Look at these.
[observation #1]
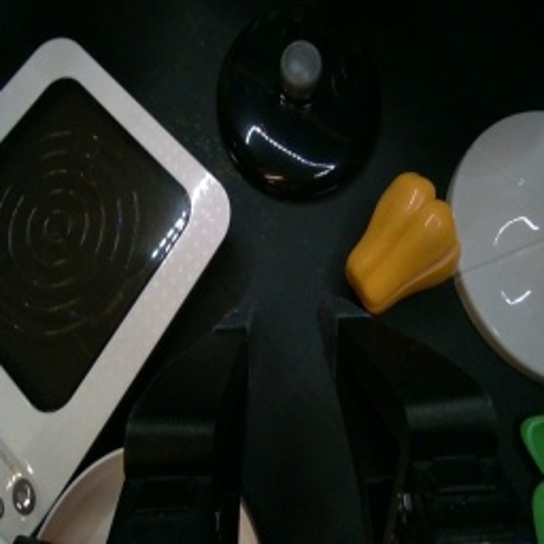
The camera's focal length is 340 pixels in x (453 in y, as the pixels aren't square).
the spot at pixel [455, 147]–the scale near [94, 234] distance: 9.1 inches.
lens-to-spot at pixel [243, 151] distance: 8.5 inches.
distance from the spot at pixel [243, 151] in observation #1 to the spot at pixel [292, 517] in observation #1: 6.5 inches.
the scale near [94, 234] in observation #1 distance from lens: 7.2 inches.
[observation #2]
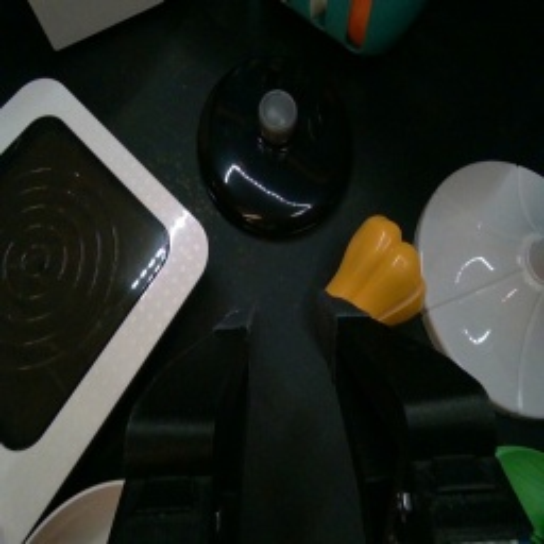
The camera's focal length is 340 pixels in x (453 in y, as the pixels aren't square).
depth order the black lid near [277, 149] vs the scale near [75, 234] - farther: The black lid.
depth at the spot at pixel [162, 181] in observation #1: 7.4 inches.
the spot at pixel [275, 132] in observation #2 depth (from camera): 8.5 inches.
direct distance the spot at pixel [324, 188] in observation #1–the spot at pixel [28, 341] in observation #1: 7.1 inches.
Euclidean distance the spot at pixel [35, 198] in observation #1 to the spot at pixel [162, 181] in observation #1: 2.9 inches.
